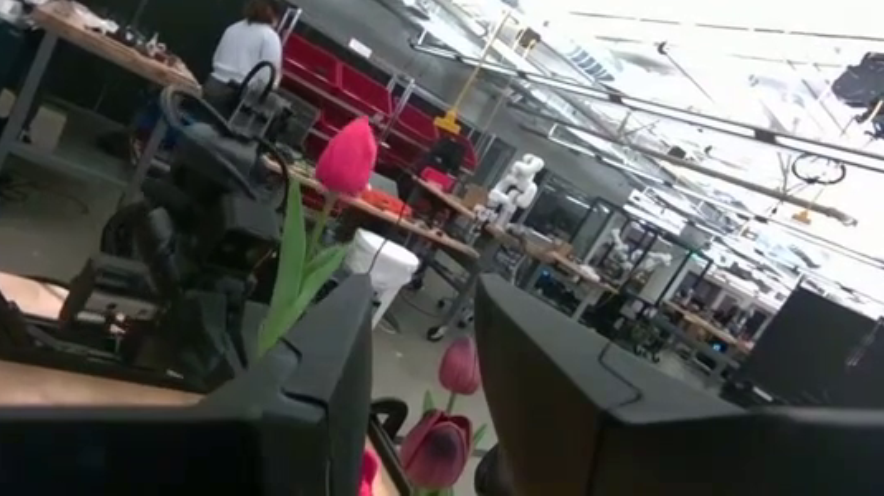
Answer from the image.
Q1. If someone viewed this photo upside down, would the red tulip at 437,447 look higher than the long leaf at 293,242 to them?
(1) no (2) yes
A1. 2

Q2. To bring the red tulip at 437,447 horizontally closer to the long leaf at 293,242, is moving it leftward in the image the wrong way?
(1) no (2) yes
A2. 1

